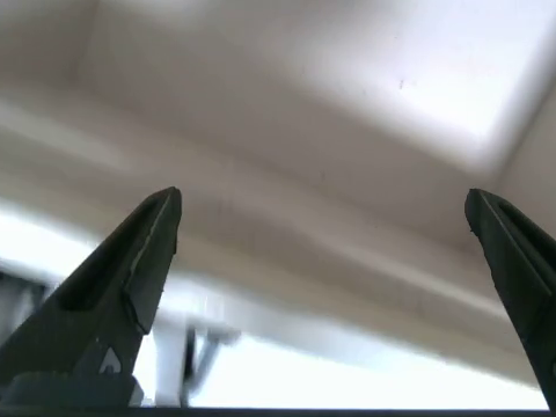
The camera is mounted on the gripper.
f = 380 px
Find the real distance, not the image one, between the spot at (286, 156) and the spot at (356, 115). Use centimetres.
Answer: Just about 6.1 cm.
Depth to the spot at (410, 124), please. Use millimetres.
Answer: About 286 mm.
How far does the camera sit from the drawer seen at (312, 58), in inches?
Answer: Estimated at 10.6 in.
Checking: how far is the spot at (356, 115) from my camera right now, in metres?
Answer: 0.283 m or so.
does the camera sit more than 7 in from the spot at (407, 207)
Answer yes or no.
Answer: yes
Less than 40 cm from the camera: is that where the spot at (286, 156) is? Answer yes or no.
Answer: yes
